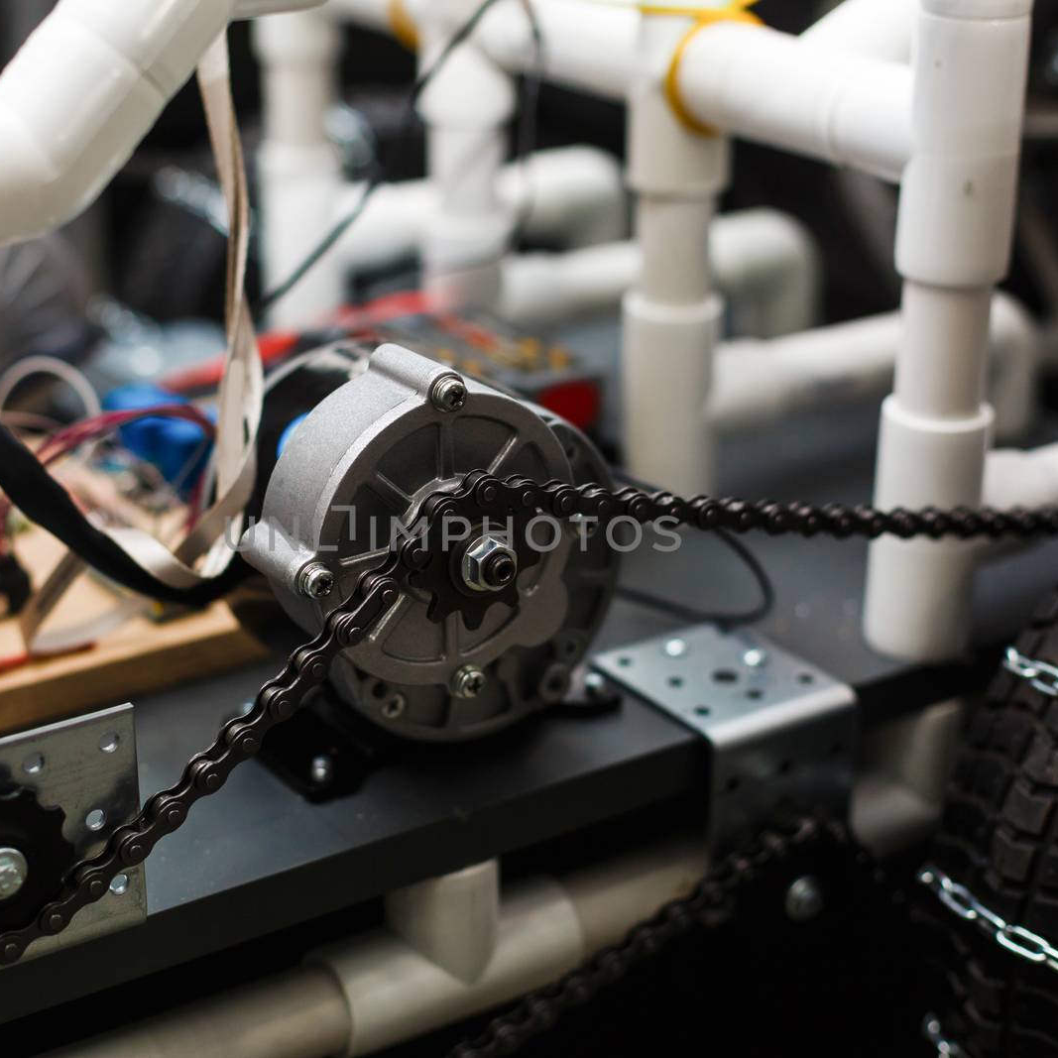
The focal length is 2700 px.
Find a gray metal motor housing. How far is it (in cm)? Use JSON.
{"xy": [383, 499], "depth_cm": 76.9}
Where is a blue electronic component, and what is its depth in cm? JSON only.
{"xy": [161, 433], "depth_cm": 96.7}
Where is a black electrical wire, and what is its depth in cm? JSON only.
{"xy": [2, 463], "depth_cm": 80.9}
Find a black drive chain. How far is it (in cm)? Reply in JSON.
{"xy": [356, 626], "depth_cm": 74.2}
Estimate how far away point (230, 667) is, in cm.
89.4
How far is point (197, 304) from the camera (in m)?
1.294
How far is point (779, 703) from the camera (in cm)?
86.4
